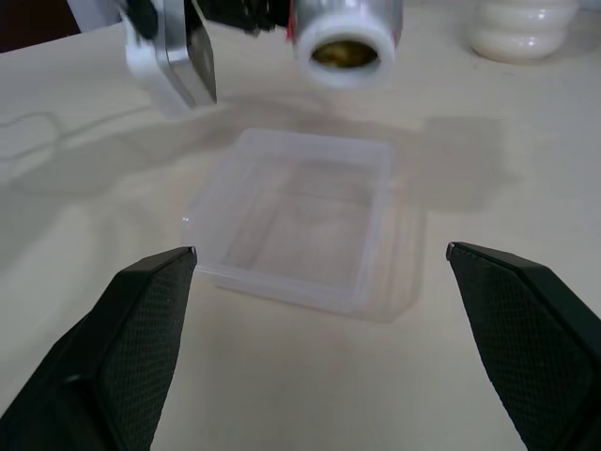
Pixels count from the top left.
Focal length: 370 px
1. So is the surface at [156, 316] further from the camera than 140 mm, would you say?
No.
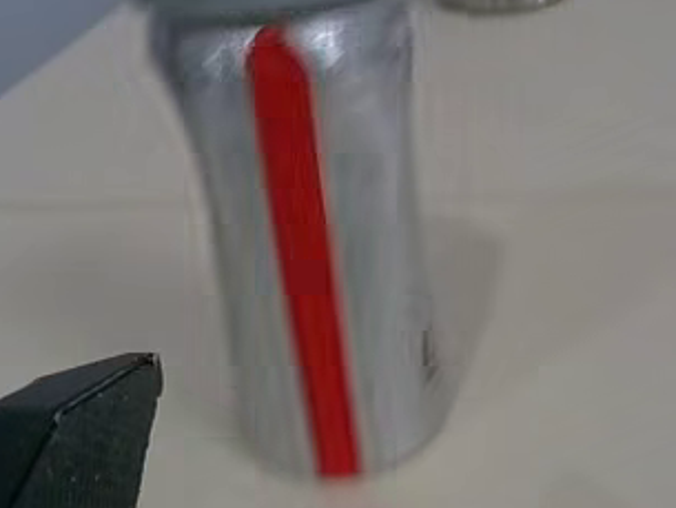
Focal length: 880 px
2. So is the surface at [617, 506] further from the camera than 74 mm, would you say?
Yes.
